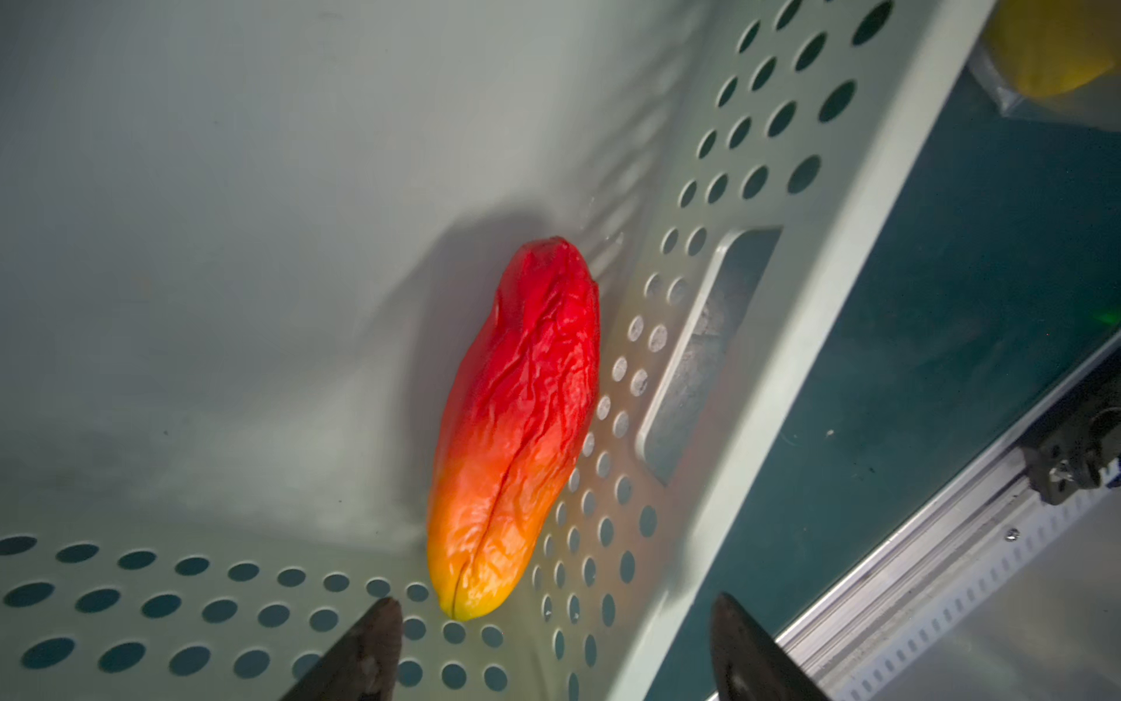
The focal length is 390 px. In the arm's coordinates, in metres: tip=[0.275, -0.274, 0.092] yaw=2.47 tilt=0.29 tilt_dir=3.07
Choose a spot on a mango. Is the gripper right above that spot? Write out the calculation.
Mango: at (515, 426)
Where the gripper would land: (528, 511)
Offset right in the image ≈ -0.003 m
Offset up in the image ≈ 0.027 m
Image right, in the arm's axes = (cos(yaw), sin(yaw)) = (cos(2.47), sin(2.47)) = (-0.783, 0.622)
Image up, in the arm's axes = (-sin(yaw), cos(yaw)) = (-0.622, -0.783)
Move = offset right * image right + offset up * image up = -0.003 * (-0.783, 0.622) + 0.027 * (-0.622, -0.783) = (-0.014, -0.023) m
New position = tip + move = (0.275, -0.274) + (-0.014, -0.023) = (0.261, -0.297) m
Length of the move = sqrt((-0.014)^2 + (-0.023)^2) = 0.027 m
Lined up (within 0.02 m)? 0.027 >= 0.02, so no
